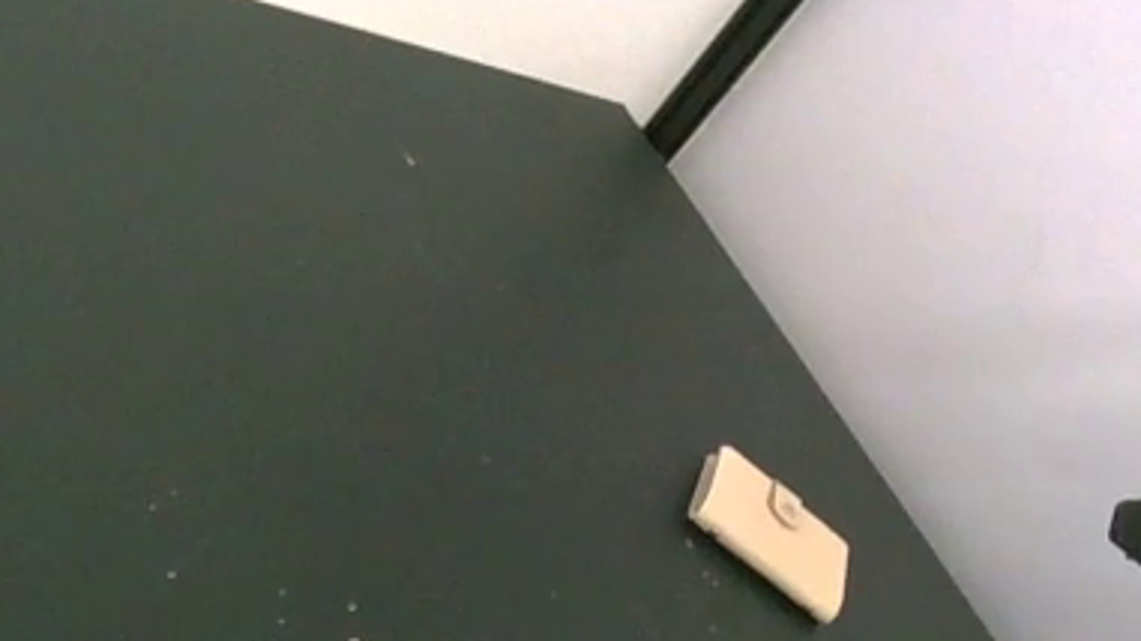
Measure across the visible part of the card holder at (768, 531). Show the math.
True span ≈ 11.6 cm
Edges: (698, 473), (846, 589)
Span in pixels = √((846 - 698)² + (589 - 473)²) = 188 px
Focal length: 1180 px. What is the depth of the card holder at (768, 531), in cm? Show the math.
Depth = focal length × true span / span in pixels = 1180 × 11.6 / 188 = 72.8 cm
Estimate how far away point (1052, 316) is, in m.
0.85
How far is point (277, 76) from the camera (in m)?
0.73
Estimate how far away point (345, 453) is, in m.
0.56
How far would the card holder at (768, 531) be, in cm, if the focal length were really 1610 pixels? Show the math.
Depth = focal length × true span / span in pixels = 1610 × 11.6 / 188 = 99.3 cm
